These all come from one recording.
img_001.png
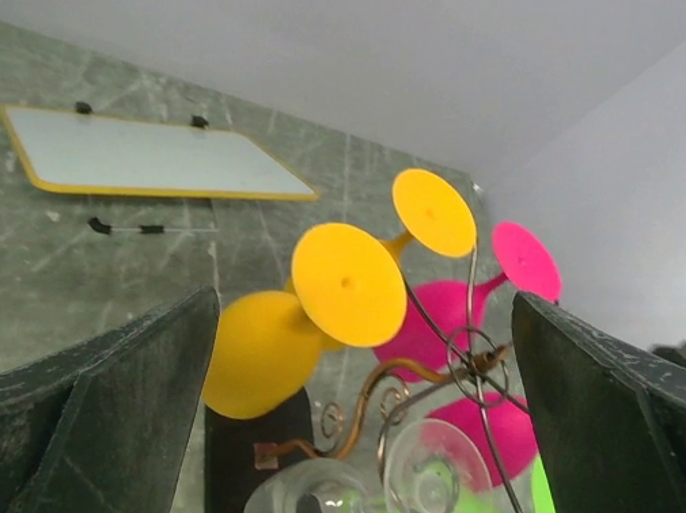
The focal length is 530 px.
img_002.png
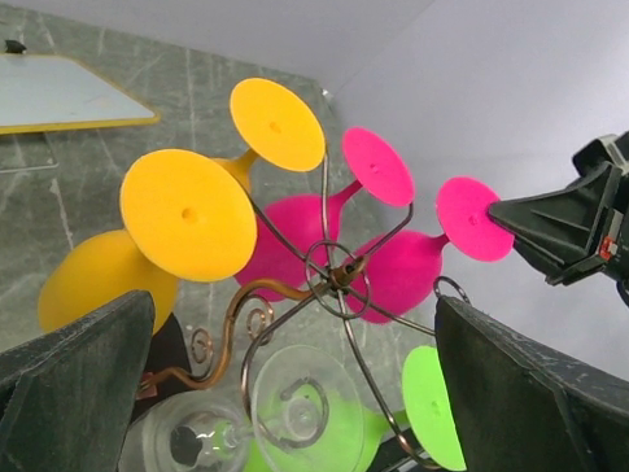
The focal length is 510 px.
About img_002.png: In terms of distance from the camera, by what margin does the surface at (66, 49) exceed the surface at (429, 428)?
39.6 cm
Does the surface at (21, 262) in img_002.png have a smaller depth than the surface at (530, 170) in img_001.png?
Yes
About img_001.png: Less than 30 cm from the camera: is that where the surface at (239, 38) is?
No
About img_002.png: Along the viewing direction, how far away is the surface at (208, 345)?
61.1 cm
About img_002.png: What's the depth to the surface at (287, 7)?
85.5 cm
